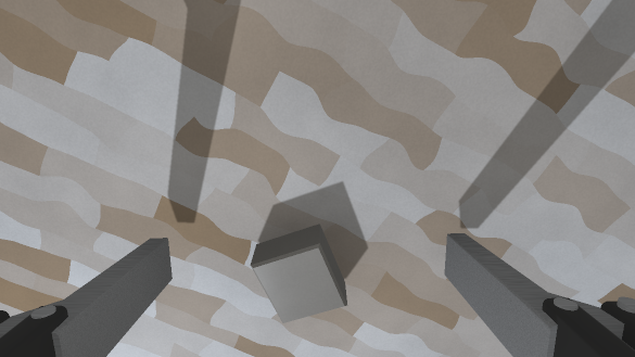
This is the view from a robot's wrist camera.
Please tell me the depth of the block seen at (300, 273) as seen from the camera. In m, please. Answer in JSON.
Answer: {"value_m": 0.131}
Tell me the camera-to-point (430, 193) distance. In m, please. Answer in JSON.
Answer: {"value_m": 0.135}
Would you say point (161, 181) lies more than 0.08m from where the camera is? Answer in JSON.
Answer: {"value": true}
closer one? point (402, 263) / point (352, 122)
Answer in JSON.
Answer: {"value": "point (352, 122)"}
